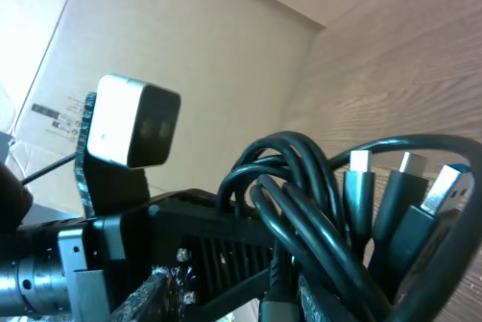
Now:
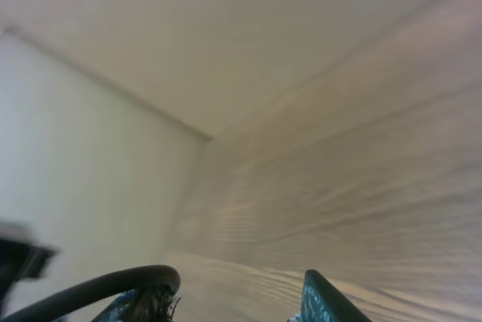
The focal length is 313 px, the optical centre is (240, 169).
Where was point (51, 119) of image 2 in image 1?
[156, 12]
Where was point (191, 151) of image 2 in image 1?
[299, 43]
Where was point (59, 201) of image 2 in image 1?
hidden
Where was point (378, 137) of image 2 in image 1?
out of view
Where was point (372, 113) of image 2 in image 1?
out of view
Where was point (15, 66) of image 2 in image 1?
out of view
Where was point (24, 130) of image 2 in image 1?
[133, 25]
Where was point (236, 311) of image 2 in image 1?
hidden
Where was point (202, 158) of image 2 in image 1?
[310, 51]
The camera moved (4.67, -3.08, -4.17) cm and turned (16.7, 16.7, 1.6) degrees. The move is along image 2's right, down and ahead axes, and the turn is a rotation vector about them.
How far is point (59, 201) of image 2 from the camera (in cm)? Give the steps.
In image 1: hidden, so can't triangulate
Estimated depth ≈ 84.7 cm
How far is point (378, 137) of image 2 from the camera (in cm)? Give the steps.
In image 1: out of view, so can't triangulate
Estimated depth ≈ 38.8 cm
